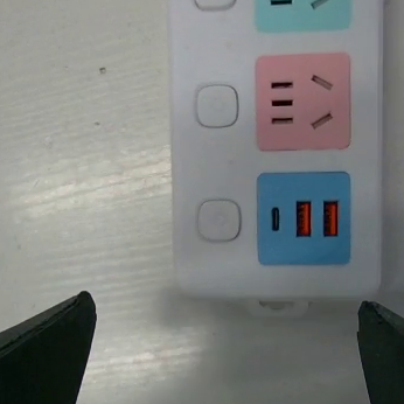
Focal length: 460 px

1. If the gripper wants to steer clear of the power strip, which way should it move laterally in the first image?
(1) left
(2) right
1
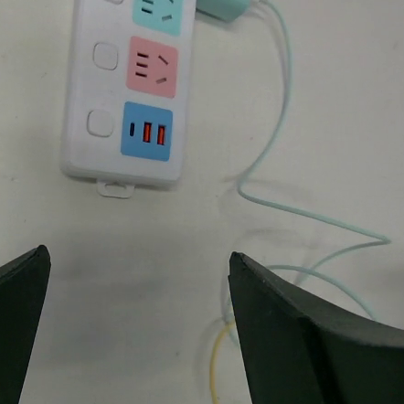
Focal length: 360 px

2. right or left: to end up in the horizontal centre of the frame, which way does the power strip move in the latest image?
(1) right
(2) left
1
